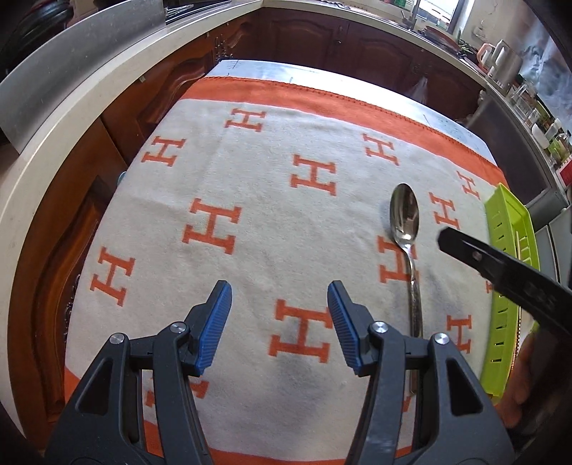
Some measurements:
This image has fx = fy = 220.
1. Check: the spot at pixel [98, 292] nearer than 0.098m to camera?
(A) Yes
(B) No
B
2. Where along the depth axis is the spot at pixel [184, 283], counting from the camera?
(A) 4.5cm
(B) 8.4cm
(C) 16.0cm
C
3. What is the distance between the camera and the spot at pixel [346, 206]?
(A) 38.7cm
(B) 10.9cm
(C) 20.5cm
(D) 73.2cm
C
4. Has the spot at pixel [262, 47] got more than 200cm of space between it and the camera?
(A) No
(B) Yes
A
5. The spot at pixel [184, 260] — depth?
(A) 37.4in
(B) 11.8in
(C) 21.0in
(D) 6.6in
D
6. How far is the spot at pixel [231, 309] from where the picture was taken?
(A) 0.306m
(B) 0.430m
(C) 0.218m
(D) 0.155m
D
